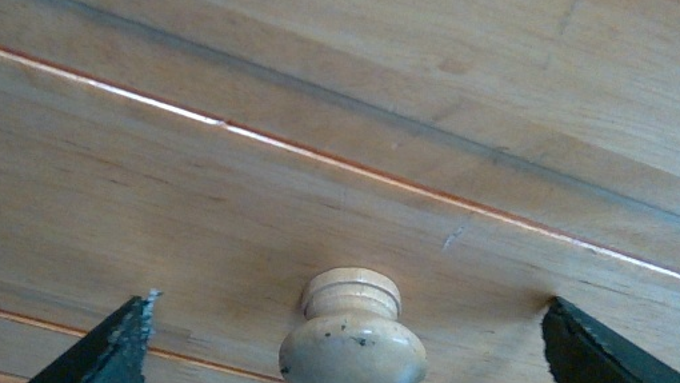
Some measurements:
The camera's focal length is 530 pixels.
Am I, at my fingertips, closer than 30 millimetres to the round pale knob at (352, 359)? Answer yes or no.
Yes.
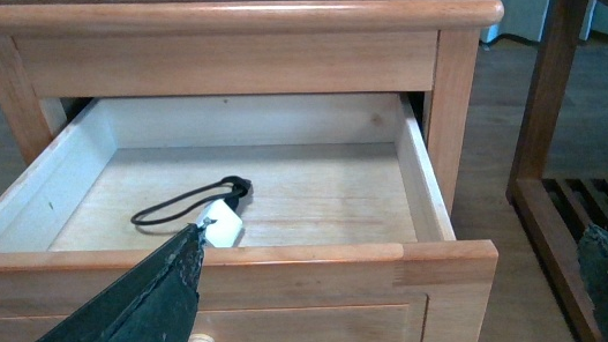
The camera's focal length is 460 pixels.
Am I, at my fingertips, closer than 200 millimetres to the charger at (220, 223)? Answer yes or no.
No.
